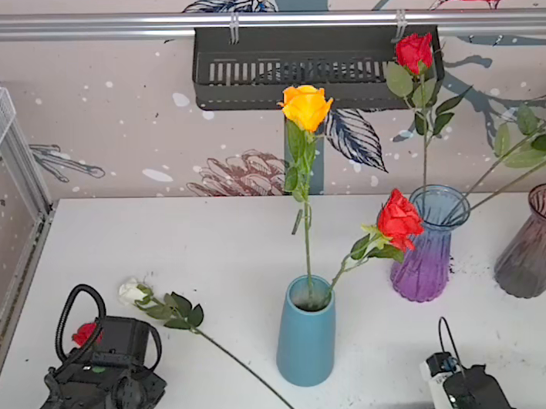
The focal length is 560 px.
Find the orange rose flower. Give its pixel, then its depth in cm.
(303, 107), 73.3 cm
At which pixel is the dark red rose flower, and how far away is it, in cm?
(411, 75), 86.8 cm
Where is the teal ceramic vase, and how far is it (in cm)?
(306, 338), 85.3 cm
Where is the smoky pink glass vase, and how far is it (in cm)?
(527, 261), 101.4 cm
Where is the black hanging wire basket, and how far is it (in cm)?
(256, 69), 110.4 cm
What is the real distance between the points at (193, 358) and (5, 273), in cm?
47.1
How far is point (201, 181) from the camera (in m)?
1.269
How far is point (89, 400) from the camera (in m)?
0.597
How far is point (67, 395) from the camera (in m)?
0.599
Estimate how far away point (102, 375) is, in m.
0.645
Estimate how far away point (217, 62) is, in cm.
98.0
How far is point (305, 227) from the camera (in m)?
0.797
